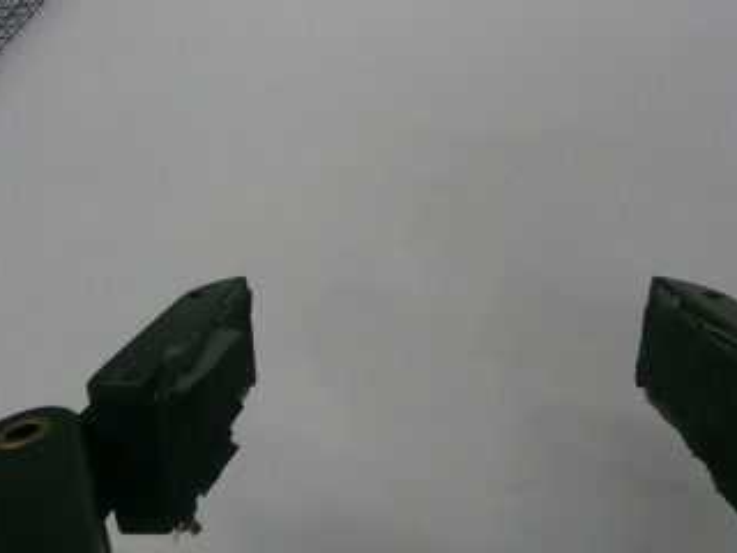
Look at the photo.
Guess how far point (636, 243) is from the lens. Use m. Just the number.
0.151
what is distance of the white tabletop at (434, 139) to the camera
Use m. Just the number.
0.199
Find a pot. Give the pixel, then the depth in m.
not in this picture
